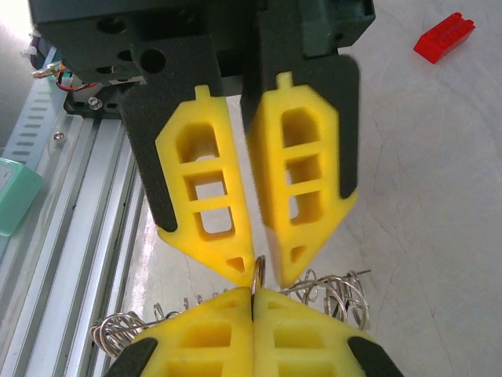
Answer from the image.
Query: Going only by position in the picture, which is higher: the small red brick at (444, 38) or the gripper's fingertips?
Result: The small red brick at (444, 38).
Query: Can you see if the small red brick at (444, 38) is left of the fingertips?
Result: No.
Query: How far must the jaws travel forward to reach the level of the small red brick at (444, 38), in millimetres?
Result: 322 mm.
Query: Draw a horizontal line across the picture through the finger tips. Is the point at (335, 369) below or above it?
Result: Below.
